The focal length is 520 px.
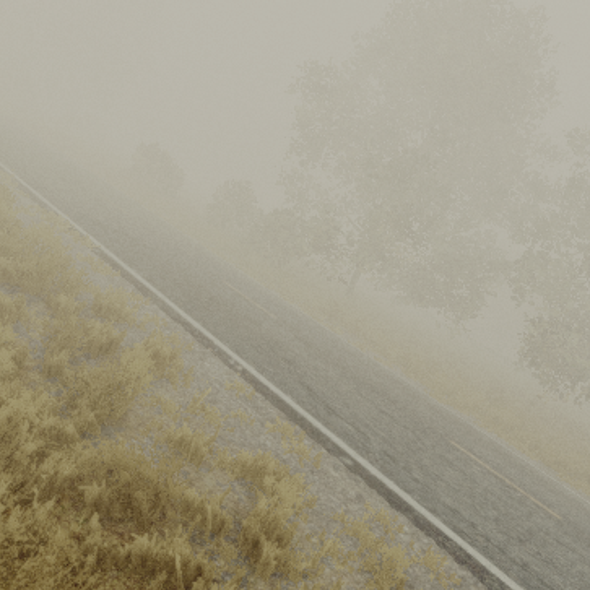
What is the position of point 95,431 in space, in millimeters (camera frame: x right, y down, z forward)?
(-1902, 1280, 5375)

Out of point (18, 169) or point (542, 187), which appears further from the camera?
point (542, 187)

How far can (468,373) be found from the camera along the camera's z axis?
80.8ft

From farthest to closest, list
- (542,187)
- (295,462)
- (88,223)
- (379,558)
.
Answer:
(542,187), (88,223), (295,462), (379,558)

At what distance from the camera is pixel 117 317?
27.7ft

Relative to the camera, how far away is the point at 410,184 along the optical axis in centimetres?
2221

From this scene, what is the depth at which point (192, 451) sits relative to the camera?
5659 mm

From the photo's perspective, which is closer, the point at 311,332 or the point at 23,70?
the point at 311,332

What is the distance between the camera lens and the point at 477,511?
7710 mm

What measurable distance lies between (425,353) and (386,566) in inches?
663

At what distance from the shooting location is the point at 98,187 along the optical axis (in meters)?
20.5

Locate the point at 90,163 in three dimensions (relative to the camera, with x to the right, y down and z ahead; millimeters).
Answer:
(-12141, -8036, 31468)

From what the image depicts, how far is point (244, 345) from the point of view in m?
9.99

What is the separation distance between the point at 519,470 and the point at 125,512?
9.14 metres

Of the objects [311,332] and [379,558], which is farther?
[311,332]

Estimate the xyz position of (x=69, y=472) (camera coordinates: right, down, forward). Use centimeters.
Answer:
(-172, 134, 435)

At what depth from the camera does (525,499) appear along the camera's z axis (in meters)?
9.22

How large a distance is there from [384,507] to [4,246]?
647 cm

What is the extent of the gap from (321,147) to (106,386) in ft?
75.6

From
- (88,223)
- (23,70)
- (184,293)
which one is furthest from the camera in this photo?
(23,70)

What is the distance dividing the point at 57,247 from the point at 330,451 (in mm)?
5534

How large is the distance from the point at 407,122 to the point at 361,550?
25.6m
